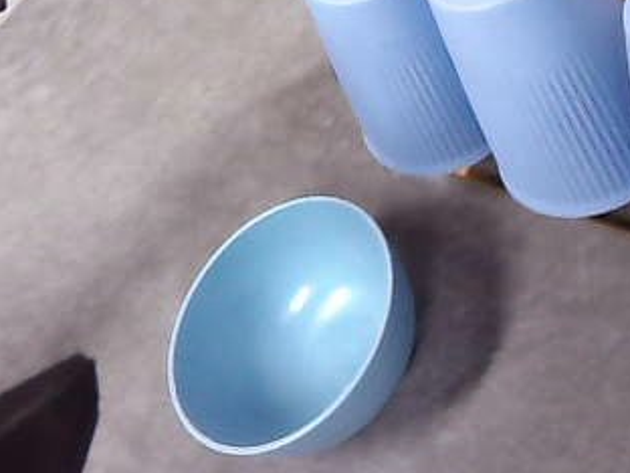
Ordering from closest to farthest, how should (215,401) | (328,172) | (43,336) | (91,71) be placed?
(215,401) → (328,172) → (43,336) → (91,71)

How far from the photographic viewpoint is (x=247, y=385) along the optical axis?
447mm

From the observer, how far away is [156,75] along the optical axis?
67.5cm

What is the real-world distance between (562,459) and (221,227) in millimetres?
262

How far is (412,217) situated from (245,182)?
0.132m

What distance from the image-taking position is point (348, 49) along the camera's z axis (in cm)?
36.6

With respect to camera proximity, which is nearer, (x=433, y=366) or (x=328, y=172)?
(x=433, y=366)

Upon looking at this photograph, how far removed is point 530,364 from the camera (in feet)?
1.275

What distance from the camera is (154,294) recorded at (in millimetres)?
558

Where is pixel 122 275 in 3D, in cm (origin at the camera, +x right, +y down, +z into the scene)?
(-11.7, 2.3, 58.5)

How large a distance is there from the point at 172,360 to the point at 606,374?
0.195m

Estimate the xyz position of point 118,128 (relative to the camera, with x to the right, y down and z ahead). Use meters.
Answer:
(-0.139, -0.078, 0.670)

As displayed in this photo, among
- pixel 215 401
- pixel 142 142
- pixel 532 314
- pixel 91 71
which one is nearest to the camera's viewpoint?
pixel 532 314

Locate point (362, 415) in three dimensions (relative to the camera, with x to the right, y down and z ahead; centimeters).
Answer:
(2.0, 7.5, 39.2)

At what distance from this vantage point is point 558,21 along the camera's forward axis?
0.955 ft

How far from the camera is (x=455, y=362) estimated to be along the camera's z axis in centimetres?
41.2

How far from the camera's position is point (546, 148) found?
0.331 meters

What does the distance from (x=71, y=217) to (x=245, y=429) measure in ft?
0.922

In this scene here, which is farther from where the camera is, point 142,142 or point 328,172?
point 142,142

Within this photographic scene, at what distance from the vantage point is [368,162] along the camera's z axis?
0.505 m

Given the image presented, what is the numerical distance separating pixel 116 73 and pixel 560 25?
18.85 inches

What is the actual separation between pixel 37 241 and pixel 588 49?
459 mm

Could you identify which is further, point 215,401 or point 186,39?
point 186,39
